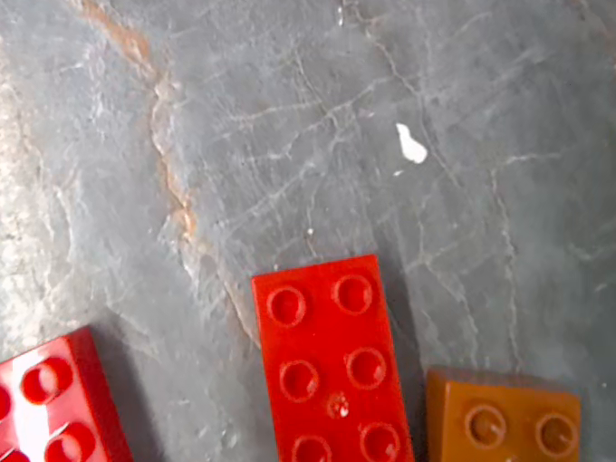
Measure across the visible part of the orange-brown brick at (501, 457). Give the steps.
Actual size ≈ 3.4 cm
Opposite edges: (428, 454), (579, 461)
Size in pixels = √((579 − 428)² + (461 − 454)²) = 151 px
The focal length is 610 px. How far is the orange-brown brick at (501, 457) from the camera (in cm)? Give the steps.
Depth = focal length × actual size / size in pixels = 610 × 3.4 / 151 = 13.7 cm
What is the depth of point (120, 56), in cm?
17.6
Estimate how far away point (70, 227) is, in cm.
17.1
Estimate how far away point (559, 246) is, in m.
0.167
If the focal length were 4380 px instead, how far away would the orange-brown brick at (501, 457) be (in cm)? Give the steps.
Depth = focal length × actual size / size in pixels = 4380 × 3.4 / 151 = 98.6 cm
